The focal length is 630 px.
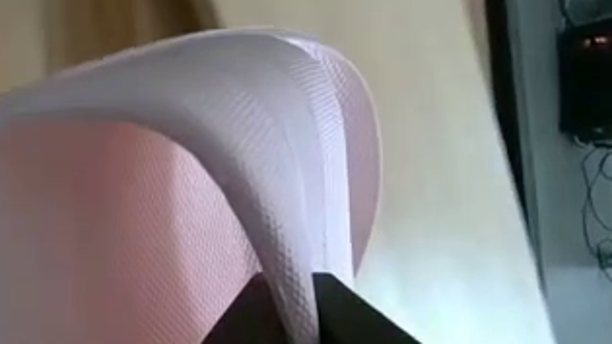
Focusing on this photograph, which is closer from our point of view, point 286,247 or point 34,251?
point 286,247

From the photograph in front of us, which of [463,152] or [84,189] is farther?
[463,152]

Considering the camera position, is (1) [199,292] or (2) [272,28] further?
(2) [272,28]

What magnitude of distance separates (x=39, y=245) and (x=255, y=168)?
6.2 centimetres

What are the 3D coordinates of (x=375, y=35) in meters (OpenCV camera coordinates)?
(0.034, -0.068, 0.326)

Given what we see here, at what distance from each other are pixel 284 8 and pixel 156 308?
17.4 centimetres

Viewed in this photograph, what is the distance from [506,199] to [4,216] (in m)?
0.33

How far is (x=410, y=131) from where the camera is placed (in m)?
0.34

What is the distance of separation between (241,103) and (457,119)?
0.28m

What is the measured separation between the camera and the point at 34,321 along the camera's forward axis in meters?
0.13

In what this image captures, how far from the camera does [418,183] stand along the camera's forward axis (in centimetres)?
33.7

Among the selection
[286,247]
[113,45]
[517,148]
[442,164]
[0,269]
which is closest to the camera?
[286,247]

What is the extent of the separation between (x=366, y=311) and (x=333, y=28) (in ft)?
0.75

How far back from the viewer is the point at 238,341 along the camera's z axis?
0.08 metres

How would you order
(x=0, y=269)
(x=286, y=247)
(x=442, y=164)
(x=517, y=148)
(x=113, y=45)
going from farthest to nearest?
(x=517, y=148) > (x=442, y=164) > (x=113, y=45) > (x=0, y=269) > (x=286, y=247)

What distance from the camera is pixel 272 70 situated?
125mm

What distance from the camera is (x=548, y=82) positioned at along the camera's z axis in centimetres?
277.9

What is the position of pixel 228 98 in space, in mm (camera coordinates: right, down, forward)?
(-14, -13, 108)

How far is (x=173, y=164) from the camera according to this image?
0.464 ft

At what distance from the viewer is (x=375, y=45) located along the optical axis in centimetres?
32.5

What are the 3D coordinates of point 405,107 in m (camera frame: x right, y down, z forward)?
(0.050, -0.033, 0.336)

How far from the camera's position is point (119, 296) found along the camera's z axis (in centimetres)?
13.7

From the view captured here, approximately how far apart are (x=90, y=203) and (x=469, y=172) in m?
0.28
